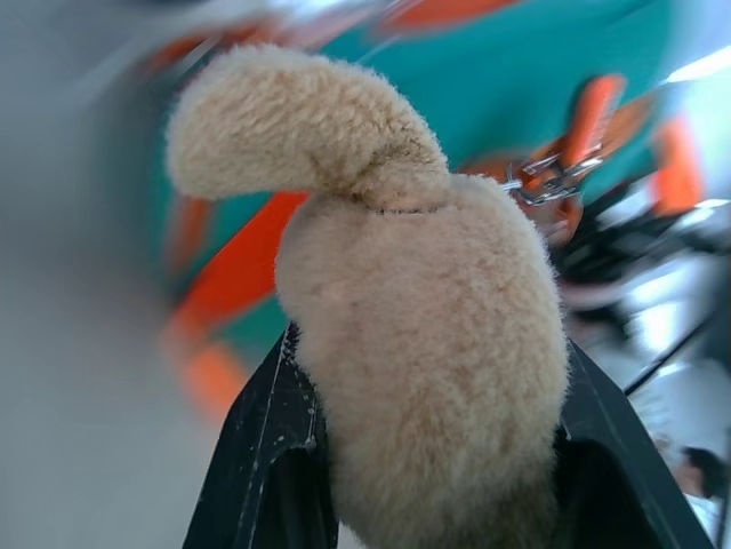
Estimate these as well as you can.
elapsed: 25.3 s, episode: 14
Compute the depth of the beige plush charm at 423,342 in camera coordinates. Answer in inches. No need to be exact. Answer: around 2 inches
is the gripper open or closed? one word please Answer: closed
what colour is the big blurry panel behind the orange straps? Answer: it's a teal green colour.
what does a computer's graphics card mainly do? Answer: renders images for the display
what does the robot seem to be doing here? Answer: holding up a plush item
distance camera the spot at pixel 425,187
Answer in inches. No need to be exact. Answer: around 3 inches
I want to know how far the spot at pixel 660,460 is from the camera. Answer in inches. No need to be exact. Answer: around 2 inches
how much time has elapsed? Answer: 25.3 s
